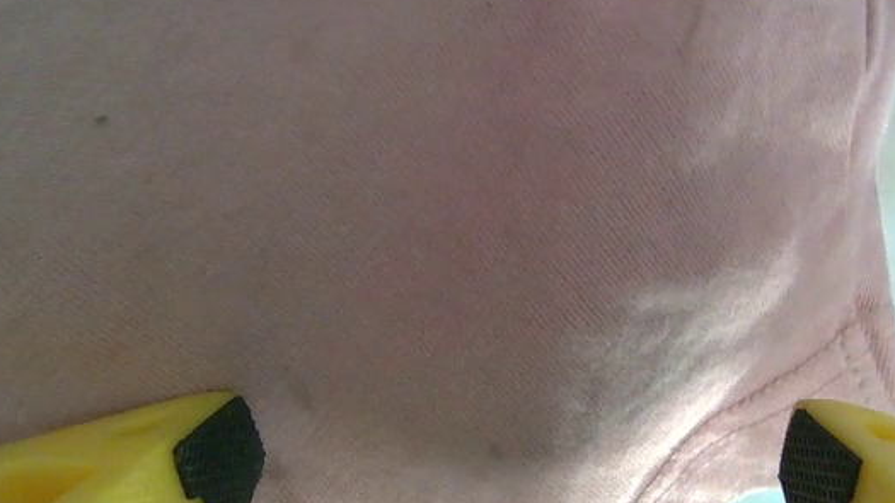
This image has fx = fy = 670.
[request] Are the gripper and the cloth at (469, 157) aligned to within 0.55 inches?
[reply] nope
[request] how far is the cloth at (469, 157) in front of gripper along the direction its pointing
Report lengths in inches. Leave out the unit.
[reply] 0.8
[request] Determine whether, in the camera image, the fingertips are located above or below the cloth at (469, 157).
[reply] below
